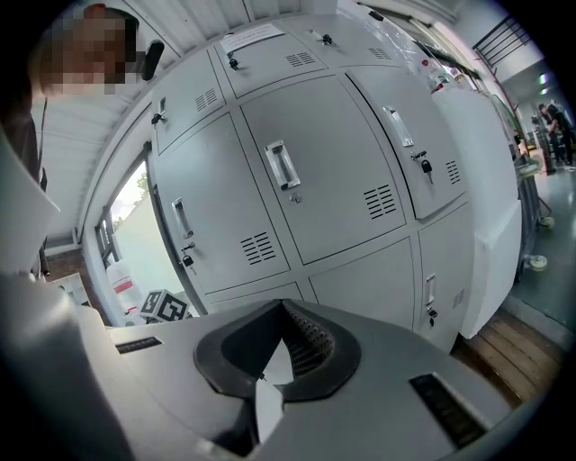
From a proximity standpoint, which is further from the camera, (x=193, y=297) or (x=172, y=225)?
(x=193, y=297)

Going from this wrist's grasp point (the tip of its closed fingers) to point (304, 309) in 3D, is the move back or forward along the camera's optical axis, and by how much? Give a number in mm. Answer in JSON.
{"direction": "back", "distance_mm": 19}

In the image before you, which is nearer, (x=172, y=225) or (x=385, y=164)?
(x=385, y=164)

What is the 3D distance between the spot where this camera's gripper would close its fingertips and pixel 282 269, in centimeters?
19.7

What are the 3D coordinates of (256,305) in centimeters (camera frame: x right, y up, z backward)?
(-2.3, -5.6, -9.3)

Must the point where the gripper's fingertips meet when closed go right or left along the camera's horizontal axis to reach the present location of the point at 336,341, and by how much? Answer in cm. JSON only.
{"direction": "right", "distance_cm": 3.0}

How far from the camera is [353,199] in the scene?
266 millimetres

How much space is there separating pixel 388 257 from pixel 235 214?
366 mm

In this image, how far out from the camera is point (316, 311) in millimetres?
83

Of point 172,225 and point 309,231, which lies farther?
point 172,225

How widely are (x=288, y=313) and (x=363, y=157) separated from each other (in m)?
0.317

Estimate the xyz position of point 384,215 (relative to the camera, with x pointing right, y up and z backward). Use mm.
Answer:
(215, 33, -262)

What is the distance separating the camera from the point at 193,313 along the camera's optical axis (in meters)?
1.199

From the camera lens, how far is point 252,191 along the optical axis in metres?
0.284

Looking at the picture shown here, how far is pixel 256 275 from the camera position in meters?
0.309

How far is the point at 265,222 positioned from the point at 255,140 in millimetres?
187

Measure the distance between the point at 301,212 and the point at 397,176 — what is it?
0.236 metres

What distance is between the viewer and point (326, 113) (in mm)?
244

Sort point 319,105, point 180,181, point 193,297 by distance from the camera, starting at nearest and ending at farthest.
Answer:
point 319,105 → point 180,181 → point 193,297

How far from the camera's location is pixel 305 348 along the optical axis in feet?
0.237

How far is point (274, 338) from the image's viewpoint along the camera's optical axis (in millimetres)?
90

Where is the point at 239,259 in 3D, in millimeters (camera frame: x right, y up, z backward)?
(-111, -69, -308)

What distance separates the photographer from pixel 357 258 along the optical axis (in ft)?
0.920

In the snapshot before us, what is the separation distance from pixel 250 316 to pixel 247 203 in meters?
0.250

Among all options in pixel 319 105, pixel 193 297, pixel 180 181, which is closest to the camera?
pixel 319 105

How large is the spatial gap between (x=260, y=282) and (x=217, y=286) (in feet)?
0.415

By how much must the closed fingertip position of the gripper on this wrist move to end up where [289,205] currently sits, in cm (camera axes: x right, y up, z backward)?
(1.2, 10.5, -17.4)
